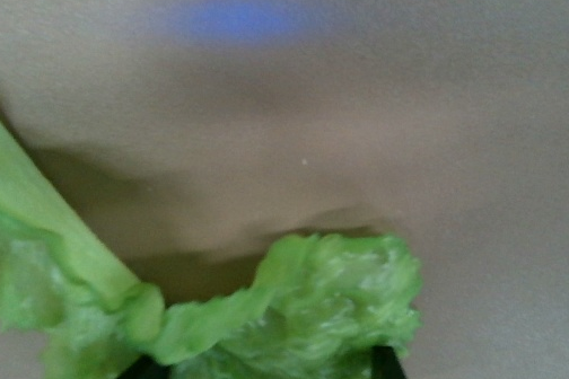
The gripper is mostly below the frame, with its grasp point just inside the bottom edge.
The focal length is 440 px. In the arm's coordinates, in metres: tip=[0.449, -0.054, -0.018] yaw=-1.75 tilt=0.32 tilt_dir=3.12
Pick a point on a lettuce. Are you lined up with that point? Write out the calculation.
Lettuce: pixel (269, 359)
Going straight down, the gripper lands at: (271, 362)
Gap right in the image ≈ 0.000 m
Gap up in the image ≈ 0.027 m
Image right, in the arm's axes = (cos(yaw), sin(yaw)) = (cos(-1.75), sin(-1.75)) = (-0.178, -0.984)
Image up, in the arm's axes = (-sin(yaw), cos(yaw)) = (0.984, -0.178)
Move = gap right × image right + gap up × image up = 0.000 × (-0.178, -0.984) + 0.027 × (0.984, -0.178) = (0.027, -0.005) m
Goal = tip + move = (0.449, -0.054) + (0.027, -0.005) = (0.476, -0.059) m
Length of the move = √(0.027² + (-0.005)²) = 0.027 m
Lined up (within 0.02 m)? 0.027 ≥ 0.02, so no
